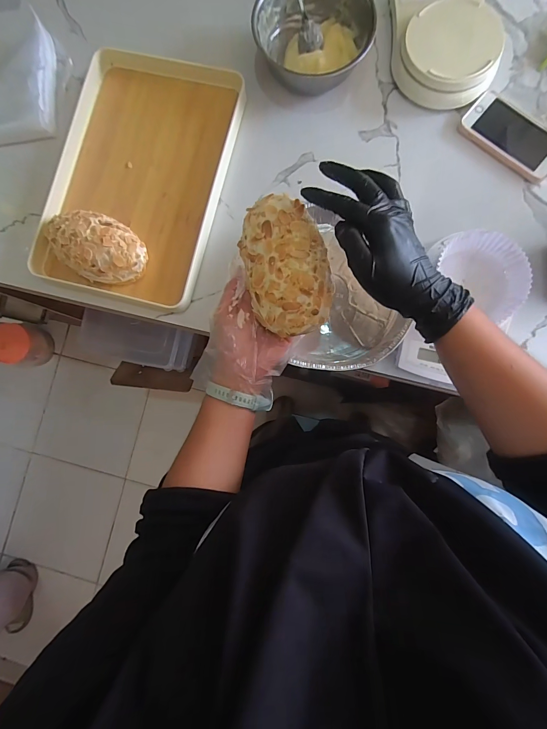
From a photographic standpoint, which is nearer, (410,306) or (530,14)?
(410,306)

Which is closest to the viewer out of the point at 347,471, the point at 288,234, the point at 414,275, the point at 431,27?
the point at 347,471

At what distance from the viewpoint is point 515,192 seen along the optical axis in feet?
1.448

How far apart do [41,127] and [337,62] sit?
432 millimetres

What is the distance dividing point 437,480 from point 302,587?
10.0 centimetres

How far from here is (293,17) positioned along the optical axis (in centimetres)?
46.3

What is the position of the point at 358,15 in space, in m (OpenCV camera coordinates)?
(0.116, -0.476, 0.443)

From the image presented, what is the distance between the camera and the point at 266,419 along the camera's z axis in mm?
1188

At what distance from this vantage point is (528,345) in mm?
428

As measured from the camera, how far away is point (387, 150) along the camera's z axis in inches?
18.15

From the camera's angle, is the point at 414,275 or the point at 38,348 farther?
the point at 38,348

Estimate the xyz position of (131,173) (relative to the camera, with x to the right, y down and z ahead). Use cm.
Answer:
(-20.8, -28.0, 47.6)

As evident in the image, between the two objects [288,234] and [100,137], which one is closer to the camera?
[288,234]

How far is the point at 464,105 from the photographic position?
45.2 centimetres

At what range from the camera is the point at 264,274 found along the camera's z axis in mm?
318

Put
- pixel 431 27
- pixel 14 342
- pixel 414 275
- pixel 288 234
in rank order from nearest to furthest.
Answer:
pixel 414 275 < pixel 288 234 < pixel 431 27 < pixel 14 342

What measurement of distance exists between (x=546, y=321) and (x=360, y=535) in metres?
0.426

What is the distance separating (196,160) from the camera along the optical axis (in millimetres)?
477

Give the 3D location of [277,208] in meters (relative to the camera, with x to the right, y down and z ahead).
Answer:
(0.004, -0.150, 0.313)

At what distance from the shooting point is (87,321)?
89.1 cm

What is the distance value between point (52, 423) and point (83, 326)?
0.656 metres

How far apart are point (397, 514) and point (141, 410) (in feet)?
4.193

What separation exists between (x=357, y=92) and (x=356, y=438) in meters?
0.491
